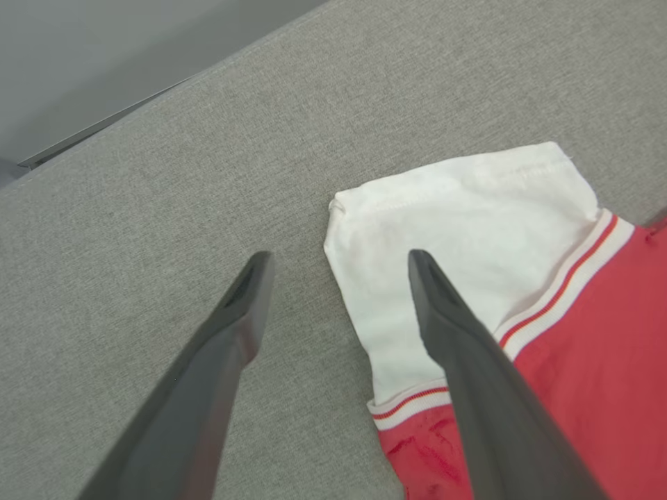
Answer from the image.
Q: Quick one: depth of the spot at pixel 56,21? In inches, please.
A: 12.3 in
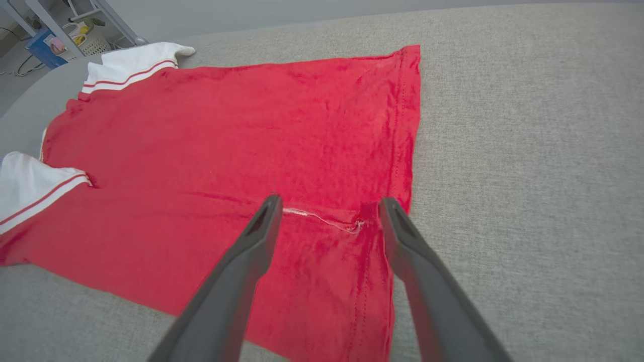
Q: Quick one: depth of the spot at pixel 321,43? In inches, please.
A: 10.9 in
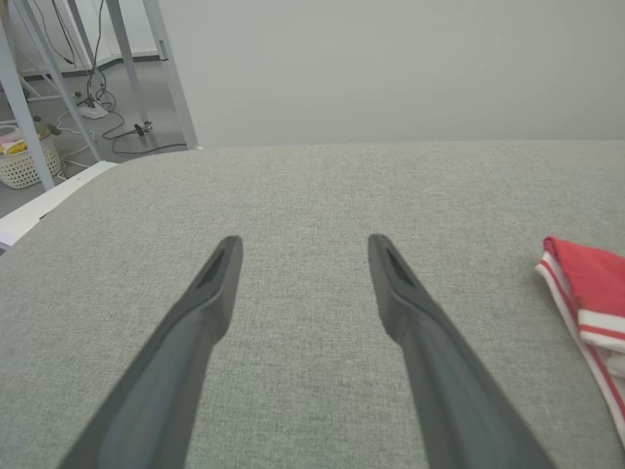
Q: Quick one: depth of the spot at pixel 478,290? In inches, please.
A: 8.2 in
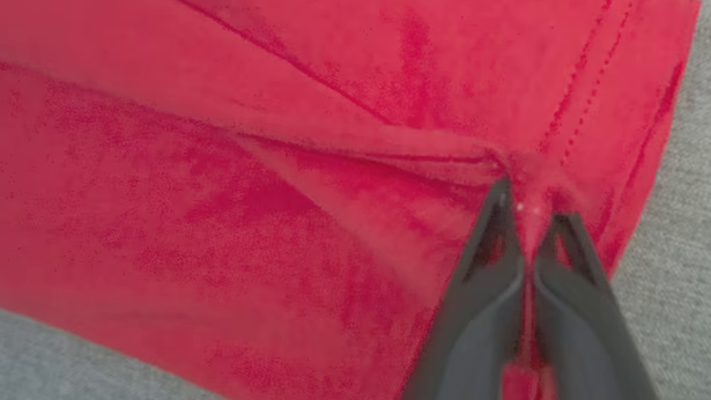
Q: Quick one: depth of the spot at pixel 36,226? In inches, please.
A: 6.9 in
